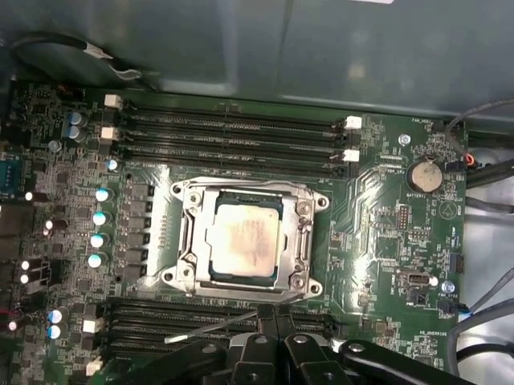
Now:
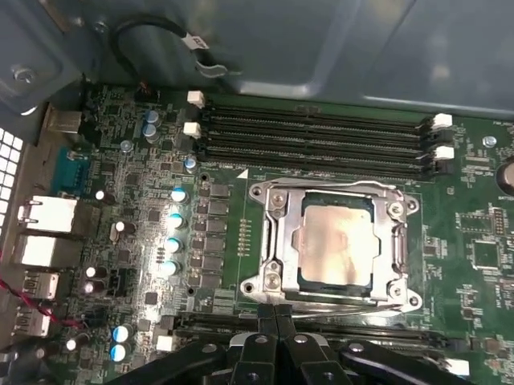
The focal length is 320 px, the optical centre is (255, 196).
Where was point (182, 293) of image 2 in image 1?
[111, 281]
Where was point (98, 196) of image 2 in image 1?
[27, 198]
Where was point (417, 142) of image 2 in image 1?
[331, 142]
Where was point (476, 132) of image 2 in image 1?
[394, 130]
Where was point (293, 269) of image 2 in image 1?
[206, 261]
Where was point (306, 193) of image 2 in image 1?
[220, 192]
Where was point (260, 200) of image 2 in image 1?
[179, 198]
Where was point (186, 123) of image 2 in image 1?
[103, 128]
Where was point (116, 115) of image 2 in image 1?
[43, 114]
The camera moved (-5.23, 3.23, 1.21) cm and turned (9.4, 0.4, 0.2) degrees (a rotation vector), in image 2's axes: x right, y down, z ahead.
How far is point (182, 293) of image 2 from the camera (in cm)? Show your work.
In image 1: (111, 281)
Lens distortion: small
With the camera's turn undone = (111, 281) rotated by (-9.4, -0.4, -0.2) degrees = (100, 341)
Parallax in x = 100 − 182 = -82 px
Pixels from centre = 100 − 255 = -155 px
Depth = (focal length × move right − pixels from centre × move ahead) ÷ parallax = (320 × (-5.23) − (-155) × 1.21) ÷ (-82) = (-1673.6 − (-187.55)) ÷ (-82) = -1486.05 ÷ (-82) = 18.1 cm
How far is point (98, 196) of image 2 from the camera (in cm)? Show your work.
In image 1: (27, 198)
Lens distortion: small
With the camera's turn undone = (27, 198) rotated by (-9.4, -0.4, -0.2) degrees = (20, 252)
Parallax in x = 20 − 98 = -78 px
Pixels from centre = 20 − 255 = -235 px
Depth = (focal length × move right − pixels from centre × move ahead) ÷ parallax = (320 × (-5.23) − (-235) × 1.21) ÷ (-78) = (-1673.6 − (-284.35)) ÷ (-78) = -1389.25 ÷ (-78) = 17.8 cm
